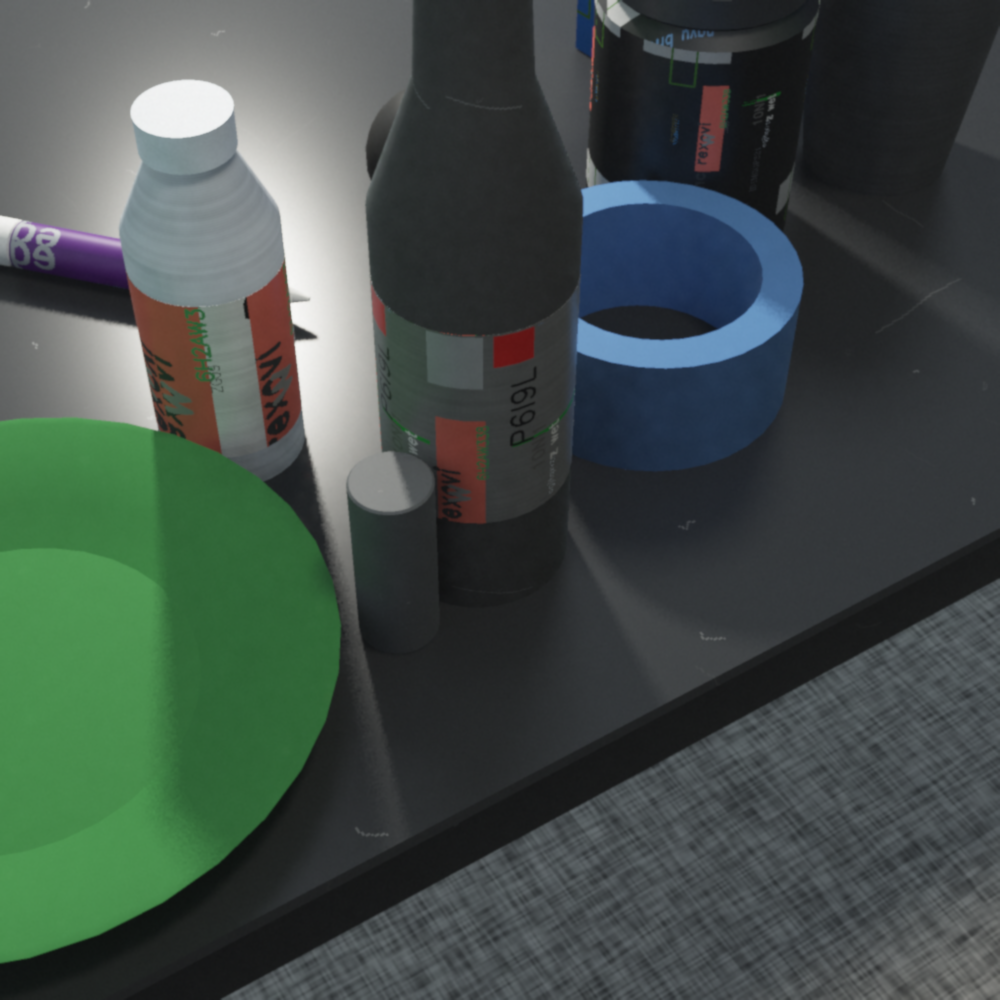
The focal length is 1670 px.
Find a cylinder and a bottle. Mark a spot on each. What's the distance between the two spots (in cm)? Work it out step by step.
Cylinder: at (394, 550), depth ≈ 48.8 cm
Bottle: at (210, 283), depth ≈ 50.9 cm
Offset in the image plane ≈ 9.9 cm
Depth offset = 50.9 - 48.8 = 2.1 cm
Straight-line distance = √(offset in the image plane² + depth offset²) = √(9.9² + 2.1²) = 10.1 cm
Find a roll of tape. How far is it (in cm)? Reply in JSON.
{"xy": [698, 278], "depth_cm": 62.4}
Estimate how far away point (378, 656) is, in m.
0.523
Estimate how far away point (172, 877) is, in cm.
44.5
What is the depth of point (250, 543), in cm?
53.5
